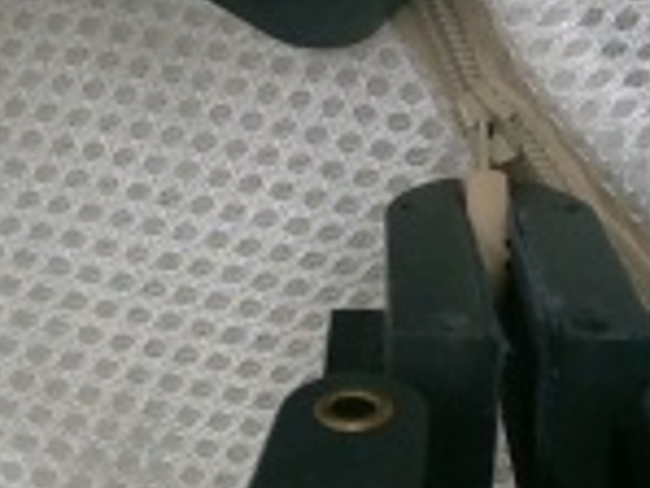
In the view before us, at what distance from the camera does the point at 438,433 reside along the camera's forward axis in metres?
0.075

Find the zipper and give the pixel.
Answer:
(460, 41)

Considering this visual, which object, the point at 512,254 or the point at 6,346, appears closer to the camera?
the point at 512,254

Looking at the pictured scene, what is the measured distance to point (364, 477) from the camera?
6.2 centimetres

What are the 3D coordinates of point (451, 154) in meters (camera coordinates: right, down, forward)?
(0.017, -0.012, 0.128)

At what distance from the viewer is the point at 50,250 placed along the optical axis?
14.5 cm

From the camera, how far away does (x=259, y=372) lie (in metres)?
0.129

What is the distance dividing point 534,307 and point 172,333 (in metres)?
0.067

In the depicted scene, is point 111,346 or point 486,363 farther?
point 111,346

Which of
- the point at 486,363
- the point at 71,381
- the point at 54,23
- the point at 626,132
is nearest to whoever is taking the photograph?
the point at 486,363

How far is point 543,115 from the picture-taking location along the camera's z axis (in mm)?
117

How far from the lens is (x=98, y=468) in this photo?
0.129m

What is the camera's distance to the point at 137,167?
0.507 ft

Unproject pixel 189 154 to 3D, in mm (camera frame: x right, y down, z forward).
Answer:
(-21, -14, 154)

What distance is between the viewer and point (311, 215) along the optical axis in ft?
0.441

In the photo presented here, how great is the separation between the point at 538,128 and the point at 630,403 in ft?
0.172

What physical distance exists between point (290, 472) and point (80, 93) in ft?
0.363

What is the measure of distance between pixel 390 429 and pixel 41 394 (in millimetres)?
81
